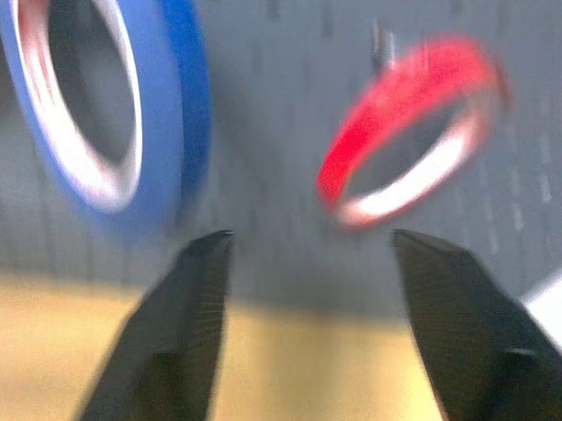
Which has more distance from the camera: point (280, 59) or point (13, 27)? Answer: point (280, 59)
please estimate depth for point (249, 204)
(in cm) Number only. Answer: 22.0
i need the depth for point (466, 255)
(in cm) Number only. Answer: 8.1
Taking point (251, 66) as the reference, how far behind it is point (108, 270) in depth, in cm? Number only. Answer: 8.5
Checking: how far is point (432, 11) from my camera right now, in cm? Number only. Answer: 15.9
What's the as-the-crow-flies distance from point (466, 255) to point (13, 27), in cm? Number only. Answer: 17.2
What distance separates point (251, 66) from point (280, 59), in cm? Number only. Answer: 1.4
